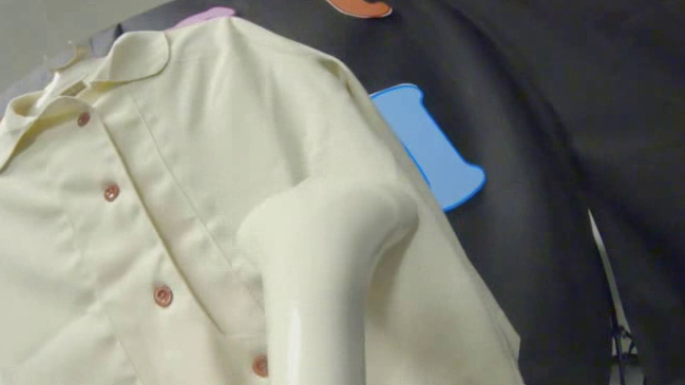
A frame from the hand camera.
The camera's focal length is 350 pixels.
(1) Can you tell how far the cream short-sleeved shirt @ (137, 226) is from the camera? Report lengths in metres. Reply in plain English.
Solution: The picture puts the cream short-sleeved shirt @ (137, 226) at a depth of 0.205 m.
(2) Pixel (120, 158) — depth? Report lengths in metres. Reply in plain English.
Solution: The camera sees pixel (120, 158) at a depth of 0.228 m.
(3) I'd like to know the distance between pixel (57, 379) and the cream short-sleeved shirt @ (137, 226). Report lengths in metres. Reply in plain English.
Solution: The straight-line distance between pixel (57, 379) and the cream short-sleeved shirt @ (137, 226) is 0.144 m.
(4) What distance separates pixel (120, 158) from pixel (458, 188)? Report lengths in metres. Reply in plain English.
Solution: Between pixel (120, 158) and pixel (458, 188), the distance is 0.563 m.
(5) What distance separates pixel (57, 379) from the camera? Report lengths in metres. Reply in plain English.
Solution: Measured from the camera, pixel (57, 379) is 0.144 m away.
